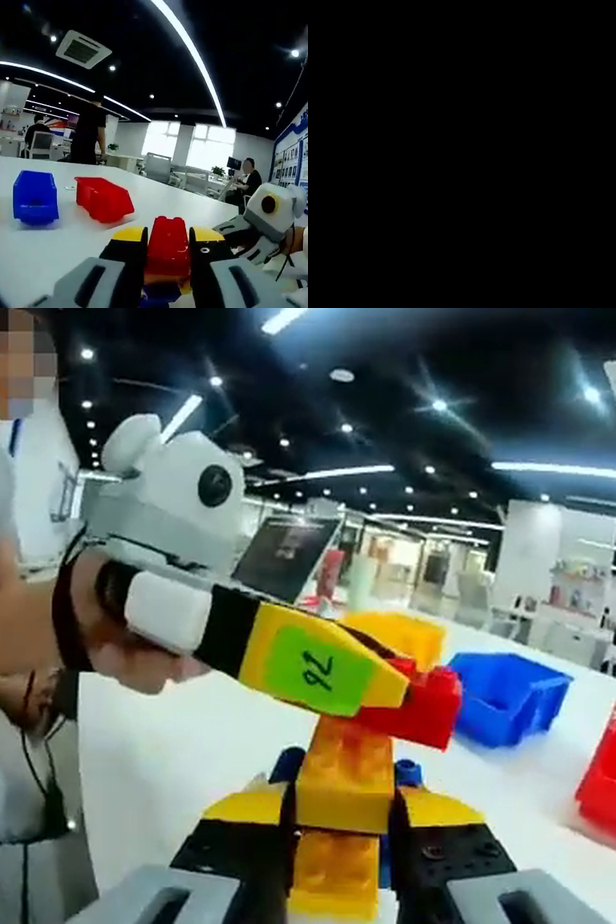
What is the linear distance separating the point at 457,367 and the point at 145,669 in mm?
3189

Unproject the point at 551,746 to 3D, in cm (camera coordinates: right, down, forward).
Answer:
(28.7, 15.7, 32.8)

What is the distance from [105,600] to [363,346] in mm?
3143

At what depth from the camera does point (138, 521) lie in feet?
0.47

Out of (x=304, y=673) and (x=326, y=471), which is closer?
(x=304, y=673)

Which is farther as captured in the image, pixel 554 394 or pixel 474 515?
pixel 474 515

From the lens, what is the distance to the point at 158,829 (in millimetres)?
169

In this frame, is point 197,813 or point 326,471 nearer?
point 197,813

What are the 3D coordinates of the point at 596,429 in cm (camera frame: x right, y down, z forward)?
(259.0, -175.9, 209.0)

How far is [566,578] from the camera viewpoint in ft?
10.52

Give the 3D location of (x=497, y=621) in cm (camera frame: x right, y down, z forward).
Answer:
(158.4, 3.8, 266.8)

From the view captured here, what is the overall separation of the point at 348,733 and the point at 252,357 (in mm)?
3675

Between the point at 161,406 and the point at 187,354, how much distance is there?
145.3 cm

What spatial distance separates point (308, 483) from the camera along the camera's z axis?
5.18 metres

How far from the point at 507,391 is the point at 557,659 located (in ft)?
8.75

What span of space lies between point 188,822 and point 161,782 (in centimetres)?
4.4

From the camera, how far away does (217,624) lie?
105 mm

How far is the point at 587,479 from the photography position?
3102 mm

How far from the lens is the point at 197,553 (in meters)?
0.18

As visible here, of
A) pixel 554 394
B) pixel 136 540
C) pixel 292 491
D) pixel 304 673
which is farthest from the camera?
pixel 292 491

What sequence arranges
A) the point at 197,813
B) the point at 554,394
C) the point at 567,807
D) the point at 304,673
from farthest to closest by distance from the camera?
the point at 554,394 → the point at 567,807 → the point at 197,813 → the point at 304,673

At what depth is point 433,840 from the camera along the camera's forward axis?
68 mm

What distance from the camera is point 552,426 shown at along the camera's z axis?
242.3 centimetres
